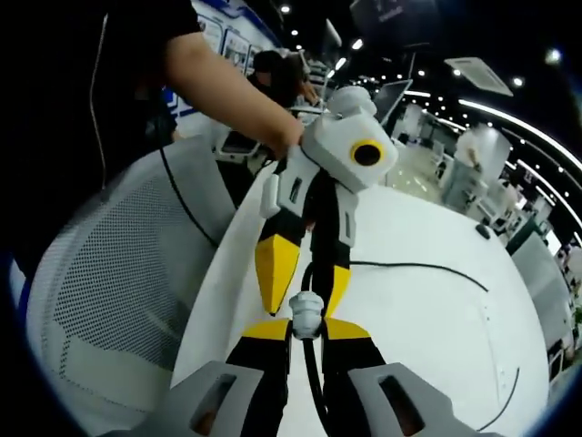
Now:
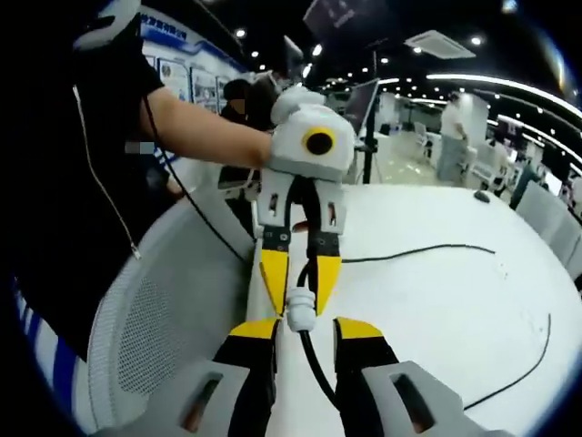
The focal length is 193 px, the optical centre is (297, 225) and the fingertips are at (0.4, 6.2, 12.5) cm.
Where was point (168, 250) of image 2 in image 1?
[137, 195]
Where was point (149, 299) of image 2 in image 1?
[104, 242]
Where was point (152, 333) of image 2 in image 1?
[99, 281]
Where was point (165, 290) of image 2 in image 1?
[124, 237]
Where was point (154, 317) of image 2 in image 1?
[106, 262]
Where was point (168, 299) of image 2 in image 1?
[124, 247]
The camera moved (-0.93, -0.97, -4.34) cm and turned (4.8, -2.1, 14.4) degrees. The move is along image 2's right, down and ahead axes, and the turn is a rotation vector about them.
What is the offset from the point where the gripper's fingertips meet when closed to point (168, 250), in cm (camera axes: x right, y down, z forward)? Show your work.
Match in image 1: (137, 195)
Lens distortion: too large to triangulate
Estimated depth ≈ 22.7 cm
Right of the camera ≈ -18.1 cm
Down from the camera ≈ 3.6 cm
Offset = (right, down, depth) − fingertips = (-18.1, 3.6, 22.7) − (0.4, 6.2, 12.5) = (-18.5, -2.6, 10.2) cm
Would closing now pinch that exact spot? no
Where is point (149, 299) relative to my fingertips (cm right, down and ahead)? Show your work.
Match in image 1: (104, 242)
Lens distortion: too large to triangulate
Estimated depth ≈ 17.4 cm
Right of the camera ≈ -18.3 cm
Down from the camera ≈ 9.1 cm
Offset = (right, down, depth) − fingertips = (-18.3, 9.1, 17.4) − (0.4, 6.2, 12.5) = (-18.7, 2.9, 4.9) cm
Would closing now pinch that exact spot? no
